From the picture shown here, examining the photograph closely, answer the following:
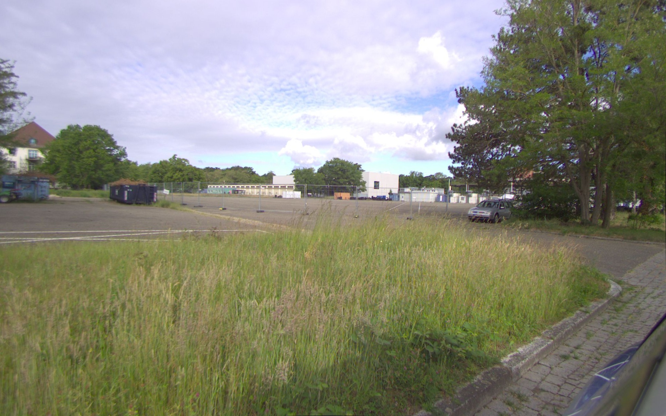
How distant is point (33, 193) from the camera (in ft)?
78.2

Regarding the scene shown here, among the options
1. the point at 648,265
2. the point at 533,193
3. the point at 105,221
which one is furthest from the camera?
the point at 533,193

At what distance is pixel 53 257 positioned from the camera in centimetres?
481

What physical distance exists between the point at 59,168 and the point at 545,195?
8440cm

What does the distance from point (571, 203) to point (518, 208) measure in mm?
2634

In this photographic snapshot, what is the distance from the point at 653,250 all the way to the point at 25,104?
32315 millimetres

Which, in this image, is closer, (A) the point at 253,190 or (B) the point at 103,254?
(B) the point at 103,254

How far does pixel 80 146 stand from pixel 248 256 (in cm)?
7357

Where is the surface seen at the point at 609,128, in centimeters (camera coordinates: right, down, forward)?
(1193, -309, 1463)

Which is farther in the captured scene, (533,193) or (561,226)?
(533,193)

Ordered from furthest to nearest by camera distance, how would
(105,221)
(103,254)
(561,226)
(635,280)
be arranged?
(561,226) → (105,221) → (635,280) → (103,254)

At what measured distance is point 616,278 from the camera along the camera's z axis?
6996mm

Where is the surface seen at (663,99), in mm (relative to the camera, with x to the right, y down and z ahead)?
(11971, -3605, 12330)

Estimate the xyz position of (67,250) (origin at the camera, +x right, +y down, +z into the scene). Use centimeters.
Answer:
(-430, 74, 568)

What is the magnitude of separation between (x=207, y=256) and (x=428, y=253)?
11.0ft

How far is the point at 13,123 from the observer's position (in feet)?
71.5

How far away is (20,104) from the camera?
22910 millimetres

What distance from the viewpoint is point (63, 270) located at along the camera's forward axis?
4.32 meters

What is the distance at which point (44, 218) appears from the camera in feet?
41.3

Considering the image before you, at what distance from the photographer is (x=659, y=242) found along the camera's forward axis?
45.5 ft

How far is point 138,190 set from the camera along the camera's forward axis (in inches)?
1101

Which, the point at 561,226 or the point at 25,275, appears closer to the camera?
the point at 25,275

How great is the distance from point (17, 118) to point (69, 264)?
78.6ft
